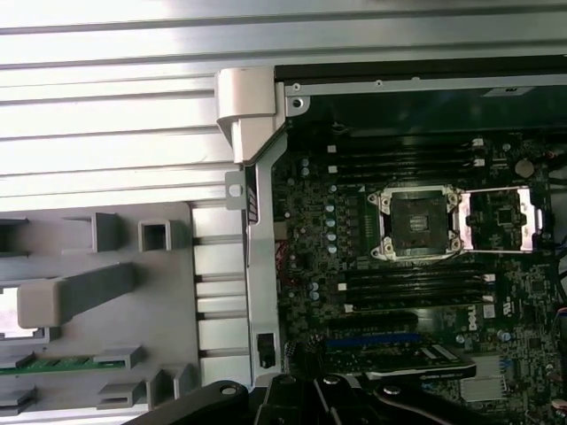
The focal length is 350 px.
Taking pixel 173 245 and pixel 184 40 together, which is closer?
pixel 173 245

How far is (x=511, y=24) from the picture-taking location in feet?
1.267

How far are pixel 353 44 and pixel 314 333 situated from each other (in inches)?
12.24

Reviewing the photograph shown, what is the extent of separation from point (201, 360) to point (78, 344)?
0.422ft

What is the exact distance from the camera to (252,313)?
0.204m

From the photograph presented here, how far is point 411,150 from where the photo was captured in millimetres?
360

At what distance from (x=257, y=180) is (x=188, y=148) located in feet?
0.601

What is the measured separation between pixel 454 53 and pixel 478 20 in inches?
1.82

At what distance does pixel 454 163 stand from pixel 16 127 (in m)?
0.465

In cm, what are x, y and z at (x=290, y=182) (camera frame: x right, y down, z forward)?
(0.8, -3.5, 35.6)

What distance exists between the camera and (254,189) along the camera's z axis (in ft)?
0.739

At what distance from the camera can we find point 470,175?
0.359 m

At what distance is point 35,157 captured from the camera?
1.224ft

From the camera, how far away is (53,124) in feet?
1.228

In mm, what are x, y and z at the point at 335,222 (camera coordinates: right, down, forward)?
(54, 5, 356)

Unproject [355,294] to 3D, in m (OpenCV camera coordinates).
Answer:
(0.073, 0.077, 0.350)

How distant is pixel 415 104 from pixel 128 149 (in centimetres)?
29.0

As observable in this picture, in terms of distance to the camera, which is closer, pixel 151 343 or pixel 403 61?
pixel 403 61

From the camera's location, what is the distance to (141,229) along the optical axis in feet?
1.078

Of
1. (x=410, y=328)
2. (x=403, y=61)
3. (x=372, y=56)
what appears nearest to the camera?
(x=403, y=61)

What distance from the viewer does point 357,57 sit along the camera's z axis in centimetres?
38.2

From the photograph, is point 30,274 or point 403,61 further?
point 30,274

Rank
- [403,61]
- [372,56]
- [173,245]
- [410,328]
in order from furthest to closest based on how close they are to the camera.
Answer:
[372,56]
[410,328]
[173,245]
[403,61]
